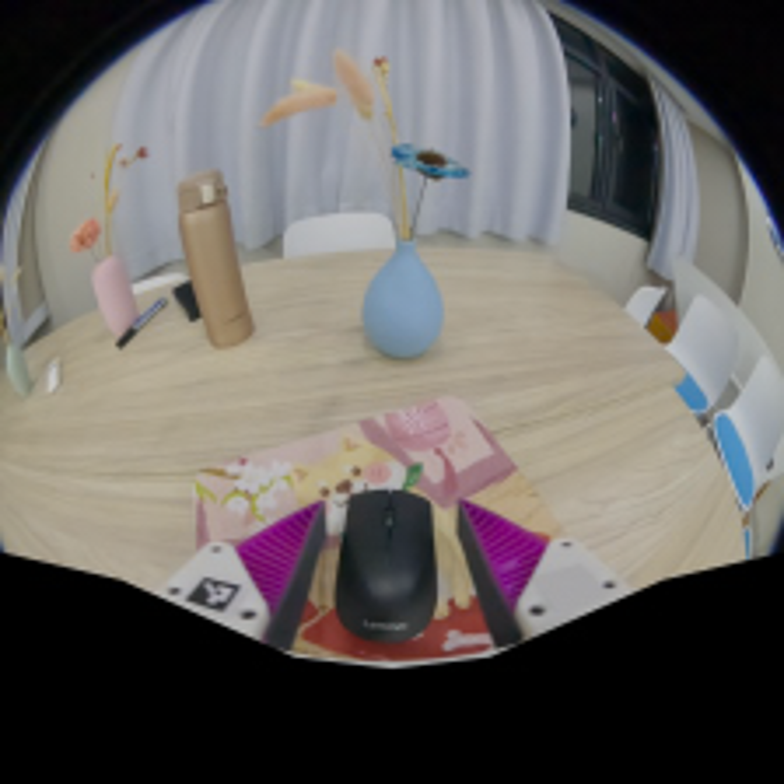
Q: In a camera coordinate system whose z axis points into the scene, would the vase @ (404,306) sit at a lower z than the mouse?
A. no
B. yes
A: A
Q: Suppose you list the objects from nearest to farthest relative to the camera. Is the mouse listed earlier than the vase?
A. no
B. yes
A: B
